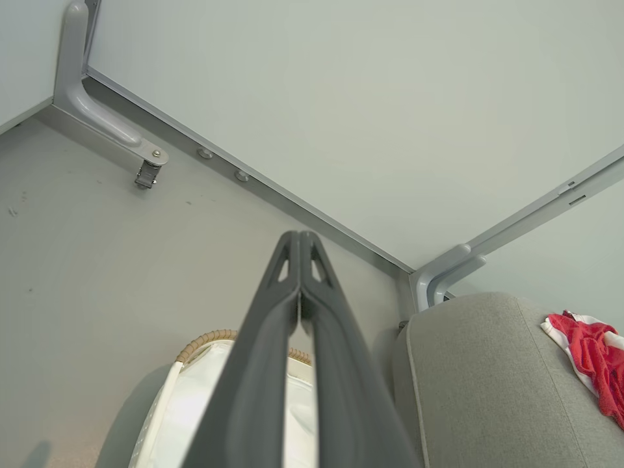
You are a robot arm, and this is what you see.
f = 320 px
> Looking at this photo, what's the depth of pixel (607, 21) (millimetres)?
Roughly 490 millimetres.
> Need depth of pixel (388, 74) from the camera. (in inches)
That's 22.5 inches.
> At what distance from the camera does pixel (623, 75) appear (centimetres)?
About 54.5 centimetres.
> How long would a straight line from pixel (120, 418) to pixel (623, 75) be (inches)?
Around 37.6 inches.
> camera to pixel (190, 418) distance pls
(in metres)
Estimated at 0.397 metres.
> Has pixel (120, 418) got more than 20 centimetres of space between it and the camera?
yes
